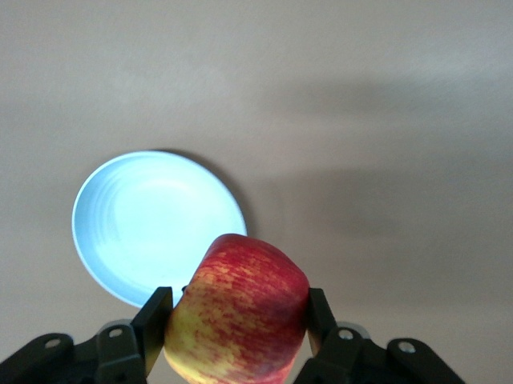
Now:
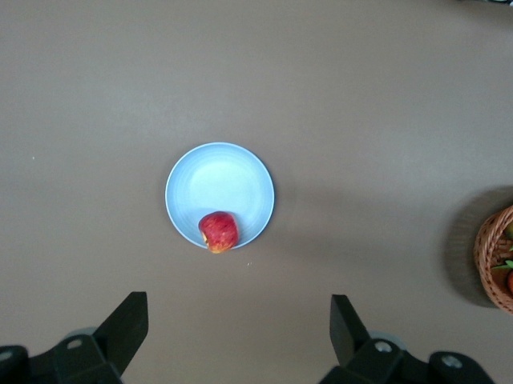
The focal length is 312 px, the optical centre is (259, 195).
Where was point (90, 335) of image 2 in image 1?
on the gripper
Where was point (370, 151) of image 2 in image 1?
[403, 109]
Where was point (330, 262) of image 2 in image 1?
[358, 295]
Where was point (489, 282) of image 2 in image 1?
out of view
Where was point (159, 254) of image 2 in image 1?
[107, 319]
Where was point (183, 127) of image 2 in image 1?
[75, 136]
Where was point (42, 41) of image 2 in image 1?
out of view
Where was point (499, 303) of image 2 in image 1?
out of view
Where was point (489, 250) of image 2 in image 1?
out of view
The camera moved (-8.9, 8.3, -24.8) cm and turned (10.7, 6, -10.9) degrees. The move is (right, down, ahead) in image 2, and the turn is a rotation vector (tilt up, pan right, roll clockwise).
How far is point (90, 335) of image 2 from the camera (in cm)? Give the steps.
In image 1: it moves with the camera, so can't triangulate
Depth ≈ 11.1 cm
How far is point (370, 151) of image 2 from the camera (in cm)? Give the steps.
In image 1: (403, 109)
Lens distortion: small
Corrected for the turn = (403, 109) rotated by (-10.7, -6, 10.9) degrees = (369, 195)
Shift in y = 195 - 151 = 44 px
Pixels from centre = 195 - 195 = 0 px
Depth = (focal length × move down - pixels from centre × move ahead) / shift = (312 × 8.3 - 0 × (-24.8)) / 44 = (2589.6 - 0) / 44 = 2589.6 / 44 = 58.9 cm
